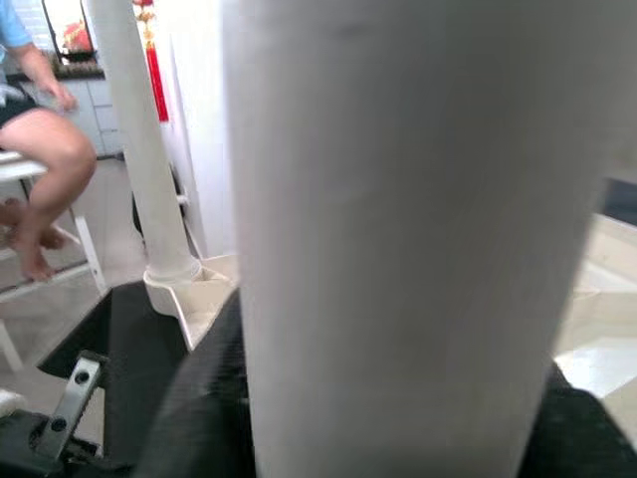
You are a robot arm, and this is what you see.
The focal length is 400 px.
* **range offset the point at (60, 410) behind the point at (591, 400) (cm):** 16.2
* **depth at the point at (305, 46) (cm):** 4.5
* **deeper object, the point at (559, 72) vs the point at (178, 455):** point at (178, 455)
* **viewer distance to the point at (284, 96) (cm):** 4.8
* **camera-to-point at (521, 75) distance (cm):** 4.1
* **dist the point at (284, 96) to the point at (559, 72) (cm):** 3.0
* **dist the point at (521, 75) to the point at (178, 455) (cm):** 7.0
